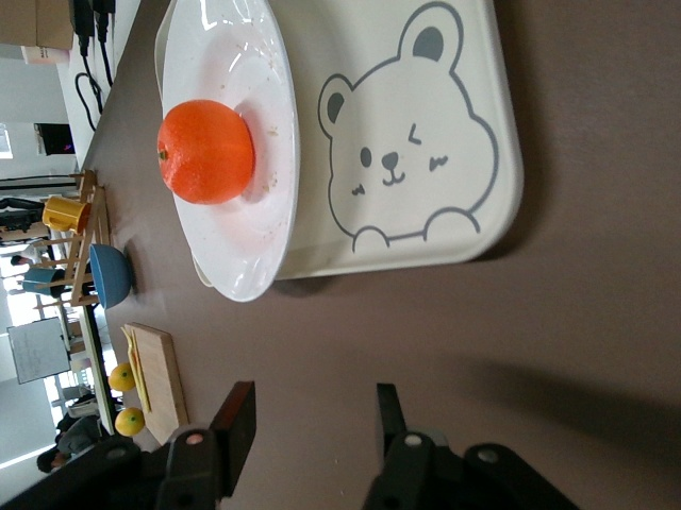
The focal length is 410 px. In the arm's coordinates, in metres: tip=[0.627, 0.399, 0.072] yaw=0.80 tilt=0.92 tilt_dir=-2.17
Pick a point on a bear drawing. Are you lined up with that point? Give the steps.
Bear drawing: pixel (410, 158)
Spot straight below the gripper: (440, 349)
Error right in the image ≈ -0.020 m
Error up in the image ≈ 0.094 m
Image right, in the arm's axes = (cos(yaw), sin(yaw)) = (cos(0.80), sin(0.80)) = (0.697, 0.717)
Image up, in the arm's axes = (-sin(yaw), cos(yaw)) = (-0.717, 0.697)
Move = error right × image right + error up × image up = -0.020 × (0.697, 0.717) + 0.094 × (-0.717, 0.697) = (-0.081, 0.051) m
Target = tip + move = (0.627, 0.399) + (-0.081, 0.051) = (0.546, 0.450) m
Length of the move = √((-0.081)² + 0.051²) = 0.096 m
Lined up (within 0.02 m)? 0.096 ≥ 0.02, so no
